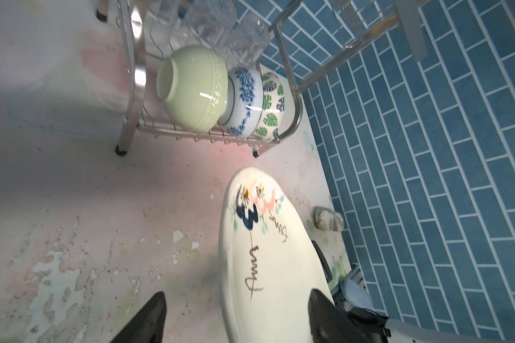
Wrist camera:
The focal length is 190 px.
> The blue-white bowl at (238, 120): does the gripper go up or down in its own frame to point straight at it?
up
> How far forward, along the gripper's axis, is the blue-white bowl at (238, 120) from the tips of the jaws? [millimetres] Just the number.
279
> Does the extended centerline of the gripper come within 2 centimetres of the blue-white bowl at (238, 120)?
no
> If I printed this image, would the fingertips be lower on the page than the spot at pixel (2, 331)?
no
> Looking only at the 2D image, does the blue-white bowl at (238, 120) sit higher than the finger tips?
yes
